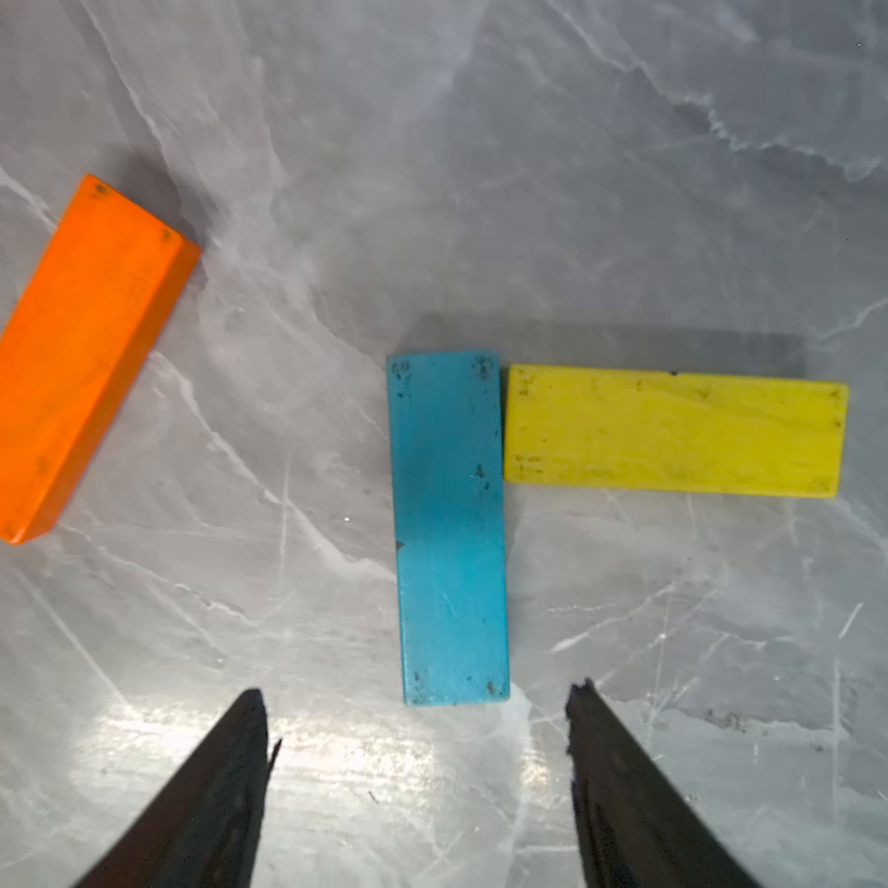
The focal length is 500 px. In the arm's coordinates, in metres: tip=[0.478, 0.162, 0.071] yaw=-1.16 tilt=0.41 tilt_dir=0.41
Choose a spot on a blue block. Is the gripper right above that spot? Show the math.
Blue block: at (451, 530)
Spot straight below the gripper: (422, 627)
Gap right in the image: about 0.007 m
Gap up in the image: about 0.024 m
Image right, in the arm's axes = (cos(yaw), sin(yaw)) = (cos(-1.16), sin(-1.16)) = (0.399, -0.917)
Image up, in the arm's axes = (-sin(yaw), cos(yaw)) = (0.917, 0.399)
Move = gap right * image right + gap up * image up = 0.007 * (0.399, -0.917) + 0.024 * (0.917, 0.399) = (0.025, 0.003) m
Target = tip + move = (0.478, 0.162) + (0.025, 0.003) = (0.503, 0.165) m
Distance to move = sqrt(0.025^2 + 0.003^2) = 0.025 m
Lined up (within 0.02 m)? 0.025 >= 0.02, so no
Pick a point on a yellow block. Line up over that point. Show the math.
Yellow block: at (674, 430)
Spot straight below the gripper: (422, 627)
Gap right in the image: about 0.065 m
Gap up in the image: about 0.050 m
Image right, in the arm's axes = (cos(yaw), sin(yaw)) = (cos(-1.16), sin(-1.16)) = (0.399, -0.917)
Image up, in the arm's axes = (-sin(yaw), cos(yaw)) = (0.917, 0.399)
Move = gap right * image right + gap up * image up = 0.065 * (0.399, -0.917) + 0.050 * (0.917, 0.399) = (0.072, -0.040) m
Target = tip + move = (0.478, 0.162) + (0.072, -0.040) = (0.550, 0.122) m
Distance to move = sqrt(0.072^2 + (-0.040)^2) = 0.082 m
Already lined up (within 0.02 m)? 0.082 >= 0.02, so no
